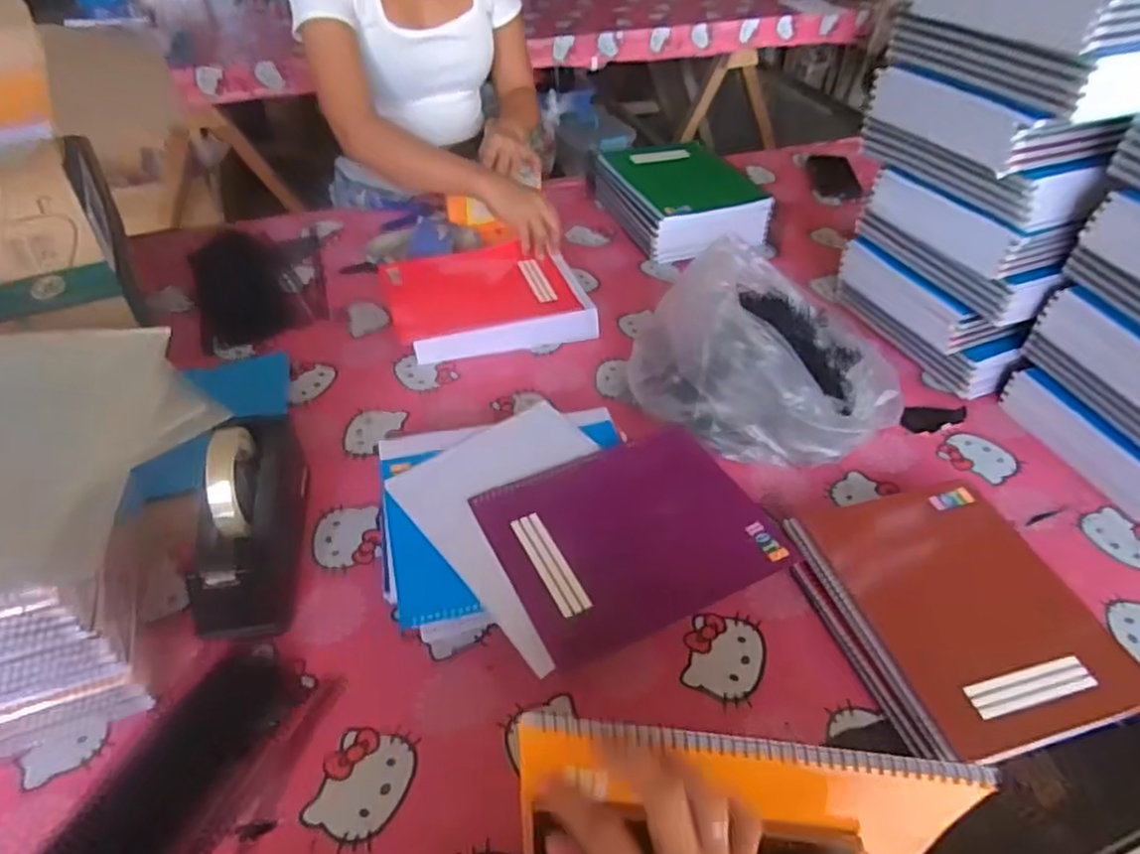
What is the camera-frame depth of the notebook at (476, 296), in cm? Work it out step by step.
Opposite edges: (391, 318), (582, 287)
Physical span parallel to the image plane ≈ 27.6 cm
Span in pixels = sqrt((582 - 391)^2 + (318 - 287)^2) = 193 px
Focal length ≈ 720 px
Distance from the camera = focal length * physical span / span in pixels = 720 * 27.6 / 193 = 103.0 cm
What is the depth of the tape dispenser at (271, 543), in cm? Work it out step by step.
Opposite edges: (261, 418), (236, 638)
Physical span parallel to the image plane ≈ 20.9 cm
Span in pixels = sqrt((261 - 236)^2 + (638 - 418)^2) = 221 px
Distance from the camera = focal length * physical span / span in pixels = 720 * 20.9 / 221 = 68.1 cm
